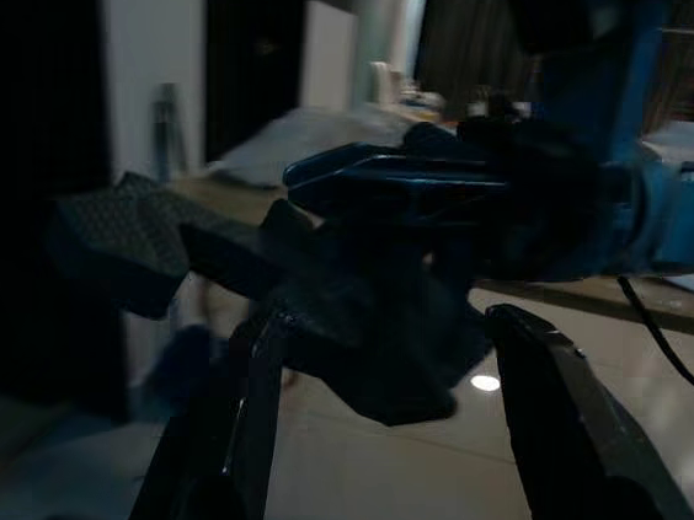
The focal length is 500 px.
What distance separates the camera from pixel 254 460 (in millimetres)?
77

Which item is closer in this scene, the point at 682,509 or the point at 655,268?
the point at 682,509

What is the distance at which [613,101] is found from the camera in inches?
5.95

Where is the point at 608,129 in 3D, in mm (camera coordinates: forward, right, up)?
(153, 82, 41)

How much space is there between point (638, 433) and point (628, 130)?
11.9 centimetres

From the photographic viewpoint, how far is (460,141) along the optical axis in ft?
0.524

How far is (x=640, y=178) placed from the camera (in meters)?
0.173

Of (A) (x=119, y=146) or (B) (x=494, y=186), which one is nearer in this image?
(B) (x=494, y=186)

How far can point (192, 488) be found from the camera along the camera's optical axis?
0.211 feet

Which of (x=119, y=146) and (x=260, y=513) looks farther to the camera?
(x=119, y=146)

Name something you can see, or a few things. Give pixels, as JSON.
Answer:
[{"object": "scrap", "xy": [116, 245]}]

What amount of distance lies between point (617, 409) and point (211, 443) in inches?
2.32

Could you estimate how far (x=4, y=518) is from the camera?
2.725ft

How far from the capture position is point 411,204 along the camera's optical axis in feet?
0.459

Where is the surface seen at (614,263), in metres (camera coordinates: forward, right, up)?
(0.185, 0.101, -0.001)

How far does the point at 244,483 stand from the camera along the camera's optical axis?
0.231 ft

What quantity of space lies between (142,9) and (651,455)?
3.352 feet

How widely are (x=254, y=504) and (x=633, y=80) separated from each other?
0.514ft
